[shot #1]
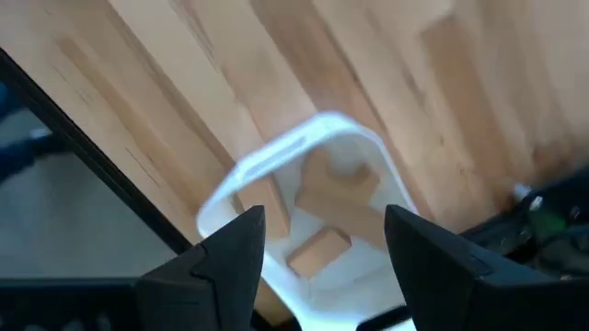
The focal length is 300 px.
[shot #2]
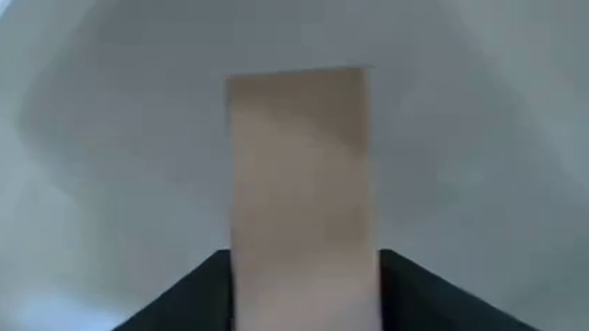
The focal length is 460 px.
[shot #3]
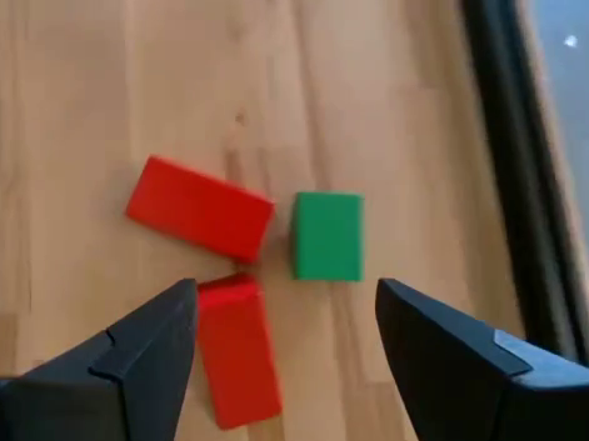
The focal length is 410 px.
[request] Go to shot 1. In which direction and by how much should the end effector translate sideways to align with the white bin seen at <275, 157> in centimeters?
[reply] The lateral shift required before the jaws line up with the white bin seen at <275, 157> is 3.2 cm to the left.
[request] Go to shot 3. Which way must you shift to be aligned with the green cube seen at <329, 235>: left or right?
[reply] To reach the green cube seen at <329, 235>, the hand has to go right.
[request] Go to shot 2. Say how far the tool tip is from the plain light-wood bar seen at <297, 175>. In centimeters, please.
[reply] Measured at the fingertips, my distance to the plain light-wood bar seen at <297, 175> is 3.0 cm.
